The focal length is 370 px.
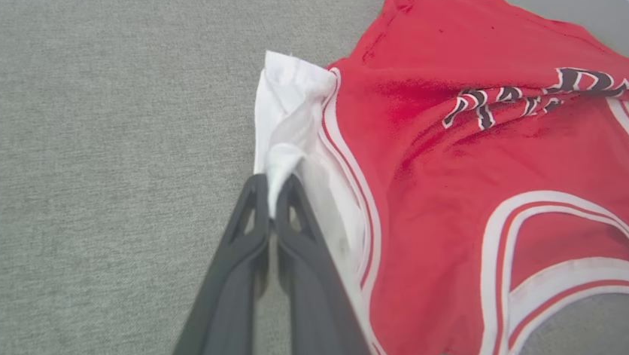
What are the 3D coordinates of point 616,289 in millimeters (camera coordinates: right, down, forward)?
(183, 68, 230)

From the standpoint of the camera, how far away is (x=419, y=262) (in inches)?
7.84

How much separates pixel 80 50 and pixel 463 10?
0.343m

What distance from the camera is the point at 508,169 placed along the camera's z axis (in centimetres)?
25.4

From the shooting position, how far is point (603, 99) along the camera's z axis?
1.036 ft

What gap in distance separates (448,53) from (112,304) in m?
0.297

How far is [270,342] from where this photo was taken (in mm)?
168

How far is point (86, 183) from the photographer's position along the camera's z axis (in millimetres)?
180

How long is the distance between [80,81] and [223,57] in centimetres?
9.3

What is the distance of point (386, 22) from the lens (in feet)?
1.041

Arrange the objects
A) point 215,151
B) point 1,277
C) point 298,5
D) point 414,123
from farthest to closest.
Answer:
point 298,5 > point 414,123 > point 215,151 > point 1,277

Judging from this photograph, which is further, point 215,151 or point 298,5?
point 298,5

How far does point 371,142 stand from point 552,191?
0.128m

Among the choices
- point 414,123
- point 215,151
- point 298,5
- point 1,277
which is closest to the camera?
point 1,277

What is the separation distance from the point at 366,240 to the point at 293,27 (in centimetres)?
18.9

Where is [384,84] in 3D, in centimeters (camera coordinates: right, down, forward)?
(4.7, -6.3, 25.1)

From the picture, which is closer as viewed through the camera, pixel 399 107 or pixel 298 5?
pixel 399 107

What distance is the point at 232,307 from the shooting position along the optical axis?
65 millimetres

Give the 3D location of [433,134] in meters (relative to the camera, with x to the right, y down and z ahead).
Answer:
(0.078, -0.029, 0.248)

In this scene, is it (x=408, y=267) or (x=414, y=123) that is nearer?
(x=408, y=267)

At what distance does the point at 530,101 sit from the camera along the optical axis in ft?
0.930

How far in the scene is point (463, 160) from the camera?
24.8cm

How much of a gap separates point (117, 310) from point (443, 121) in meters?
0.221
